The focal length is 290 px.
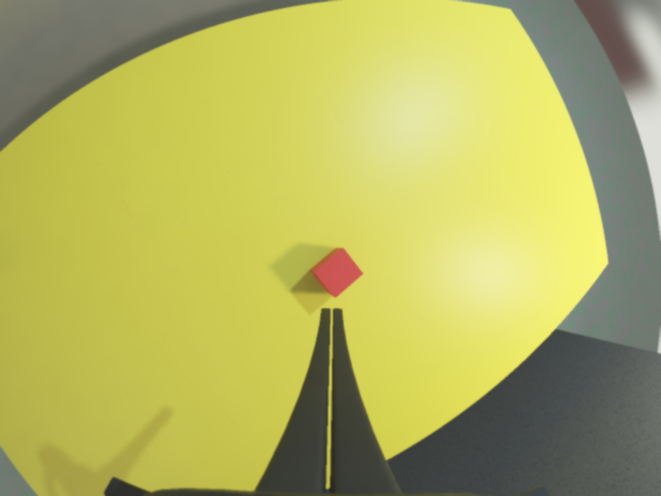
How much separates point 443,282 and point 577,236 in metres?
0.346

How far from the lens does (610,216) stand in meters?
1.579

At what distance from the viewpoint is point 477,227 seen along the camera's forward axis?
34.3cm

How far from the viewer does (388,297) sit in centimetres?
31.4

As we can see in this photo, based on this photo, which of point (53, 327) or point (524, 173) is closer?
point (53, 327)

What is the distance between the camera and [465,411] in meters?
0.589

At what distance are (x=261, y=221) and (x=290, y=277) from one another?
6.3 cm

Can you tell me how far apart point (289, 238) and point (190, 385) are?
0.639 feet

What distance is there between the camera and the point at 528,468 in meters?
0.342

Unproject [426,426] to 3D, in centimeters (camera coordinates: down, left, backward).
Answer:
(24.3, -13.0, -32.8)

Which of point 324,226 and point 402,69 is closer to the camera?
point 324,226

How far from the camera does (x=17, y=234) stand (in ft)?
0.682

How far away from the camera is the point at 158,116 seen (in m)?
0.256

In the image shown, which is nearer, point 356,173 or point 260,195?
point 260,195

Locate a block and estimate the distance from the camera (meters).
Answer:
(337, 272), 0.271 meters

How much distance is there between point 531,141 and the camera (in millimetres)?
376

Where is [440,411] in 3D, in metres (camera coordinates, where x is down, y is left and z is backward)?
(0.224, -0.150, -0.333)

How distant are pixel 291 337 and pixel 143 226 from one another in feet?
0.635
